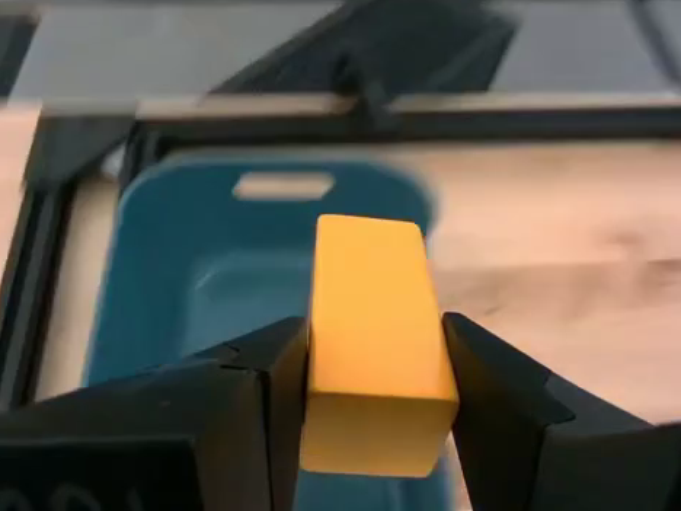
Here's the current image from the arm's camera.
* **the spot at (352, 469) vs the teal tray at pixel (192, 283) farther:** the teal tray at pixel (192, 283)
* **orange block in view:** yes
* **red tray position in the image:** no red tray in this image
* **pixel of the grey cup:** not visible
